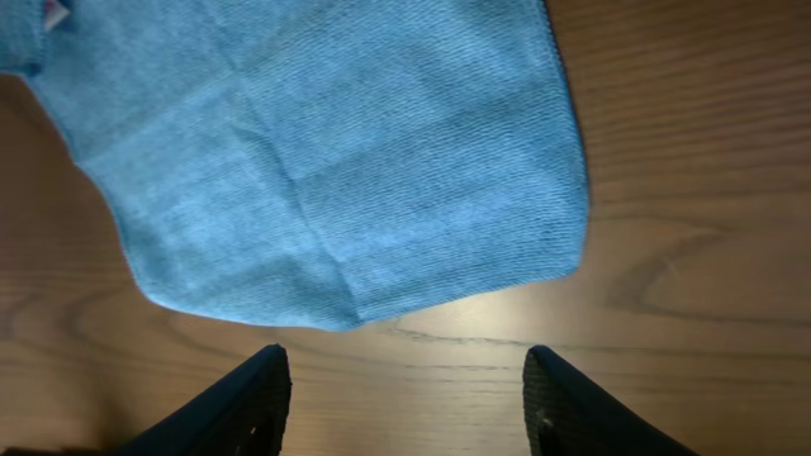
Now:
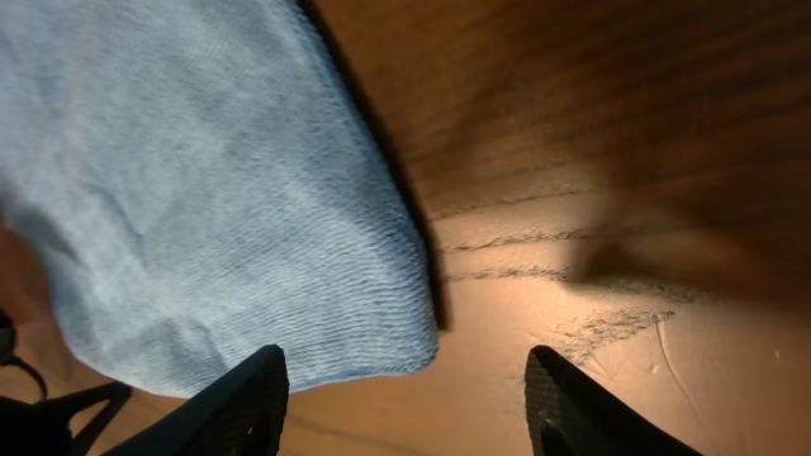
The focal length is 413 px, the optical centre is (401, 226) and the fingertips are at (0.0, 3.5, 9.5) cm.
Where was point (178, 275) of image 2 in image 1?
[345, 214]
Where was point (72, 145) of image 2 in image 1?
[247, 95]
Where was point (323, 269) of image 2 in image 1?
[500, 211]
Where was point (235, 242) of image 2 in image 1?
[430, 188]
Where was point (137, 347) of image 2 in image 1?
[243, 282]
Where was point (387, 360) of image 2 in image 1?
[545, 270]
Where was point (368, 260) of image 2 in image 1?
[551, 204]
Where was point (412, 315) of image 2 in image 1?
[578, 238]
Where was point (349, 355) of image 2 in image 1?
[502, 272]
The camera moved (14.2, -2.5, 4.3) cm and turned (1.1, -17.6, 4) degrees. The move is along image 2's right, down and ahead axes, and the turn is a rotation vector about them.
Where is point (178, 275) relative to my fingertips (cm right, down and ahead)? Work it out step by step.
Same point in image 1: (345, 214)
Lens distortion: small
Corrected for the turn = (345, 214) rotated by (-1.1, 17.6, -4) degrees = (472, 221)
Disparity in x = 472 - 178 = 294 px
Pixels from centre = 472 - 401 = 71 px
Depth = (focal length * move right - pixels from centre * move ahead) / disparity = (413 * 14.2 - 71 * 4.3) / 294 = (5864.6 - 305.3) / 294 = 5559.3 / 294 = 18.9 cm
Right of the camera = (x - centre x) * depth / focal length = (178 - 401) * 18.9 / 413 = -10.2 cm
Down from the camera = (y - centre y) * depth / focal length = (275 - 226) * 18.9 / 413 = 2.2 cm
Offset = (right, down, depth) - fingertips = (-10.2, 2.2, 18.9) - (0.0, 3.5, 9.5) = (-10.2, -1.3, 9.4) cm
Would closing now pinch that exact spot? no
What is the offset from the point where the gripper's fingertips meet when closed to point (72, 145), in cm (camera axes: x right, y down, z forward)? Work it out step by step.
Same point in image 1: (247, 95)
Lens distortion: small
Corrected for the turn = (247, 95) rotated by (-1.1, 17.6, -4) degrees = (373, 118)
Disparity in x = 373 - 72 = 301 px
Pixels from centre = 373 - 401 = -28 px
Depth = (focal length * move right - pixels from centre * move ahead) / disparity = (413 * 14.2 - (-28) * 4.3) / 301 = (5864.6 - (-120.4)) / 301 = 5985 / 301 = 19.9 cm
Right of the camera: about -16.1 cm
Down from the camera: about -4.0 cm
Offset = (right, down, depth) - fingertips = (-16.1, -4.0, 19.9) - (0.0, 3.5, 9.5) = (-16.1, -7.5, 10.4) cm
Would closing now pinch that exact spot? no
